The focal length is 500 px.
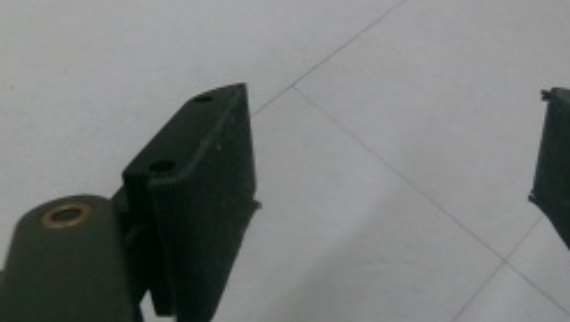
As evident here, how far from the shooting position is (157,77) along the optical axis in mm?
188

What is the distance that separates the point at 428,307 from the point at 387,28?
10.6cm

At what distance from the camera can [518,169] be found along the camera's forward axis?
152mm

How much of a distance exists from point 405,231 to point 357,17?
90 millimetres

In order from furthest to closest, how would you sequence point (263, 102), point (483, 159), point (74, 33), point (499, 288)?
point (74, 33) → point (263, 102) → point (483, 159) → point (499, 288)

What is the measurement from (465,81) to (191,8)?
110 millimetres

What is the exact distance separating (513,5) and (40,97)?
0.584ft

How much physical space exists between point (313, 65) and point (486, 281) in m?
0.096

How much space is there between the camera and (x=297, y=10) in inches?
7.80

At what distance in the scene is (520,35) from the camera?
0.179 m

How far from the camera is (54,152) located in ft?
0.576

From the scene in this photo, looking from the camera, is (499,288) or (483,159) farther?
(483,159)

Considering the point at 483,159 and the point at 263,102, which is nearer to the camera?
the point at 483,159

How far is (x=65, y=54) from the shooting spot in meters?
0.199

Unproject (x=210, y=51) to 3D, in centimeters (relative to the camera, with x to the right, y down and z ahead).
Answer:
(-2.7, -4.0, 19.2)

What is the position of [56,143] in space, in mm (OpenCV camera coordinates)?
(-74, -6, 177)

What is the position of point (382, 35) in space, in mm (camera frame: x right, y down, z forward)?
(37, -47, 186)

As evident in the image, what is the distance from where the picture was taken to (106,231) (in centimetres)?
7.5

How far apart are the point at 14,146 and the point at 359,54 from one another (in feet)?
0.395

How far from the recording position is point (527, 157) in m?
0.153

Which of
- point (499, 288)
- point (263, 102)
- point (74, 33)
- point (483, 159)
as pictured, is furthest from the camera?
point (74, 33)

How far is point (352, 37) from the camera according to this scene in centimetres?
18.7
